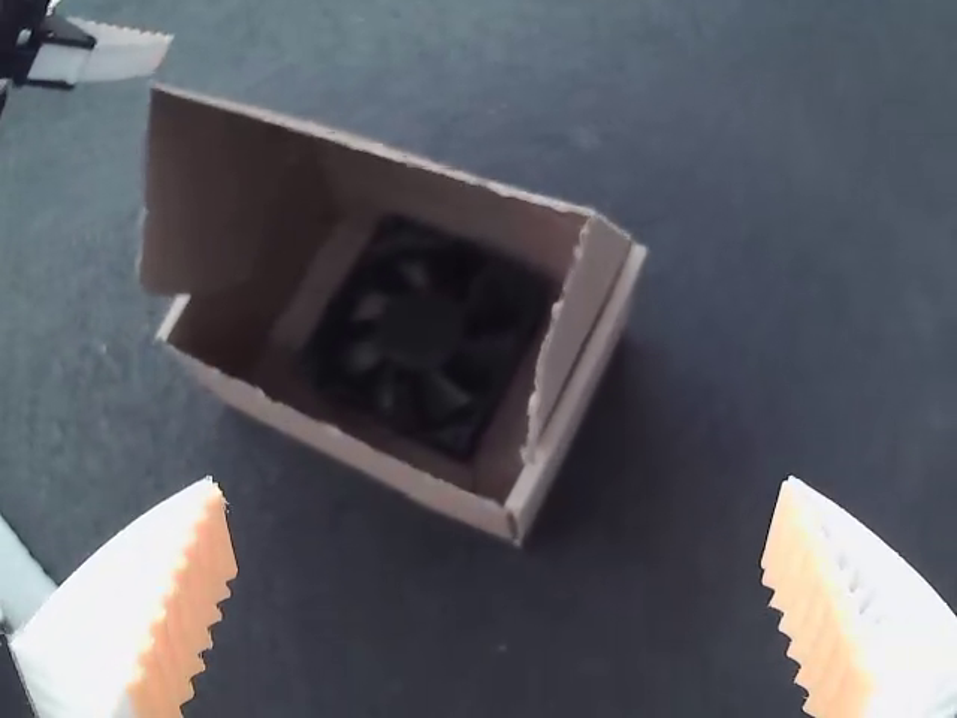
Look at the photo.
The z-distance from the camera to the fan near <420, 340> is 0.39 meters.
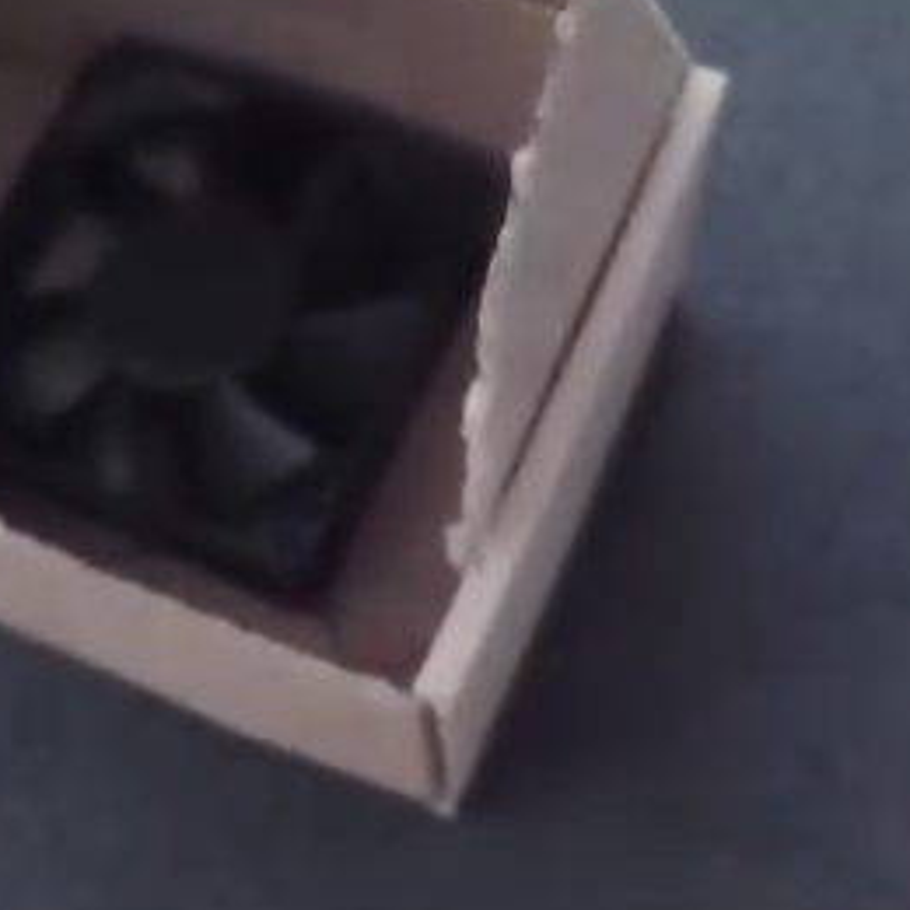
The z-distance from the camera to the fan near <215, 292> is 0.38 meters.
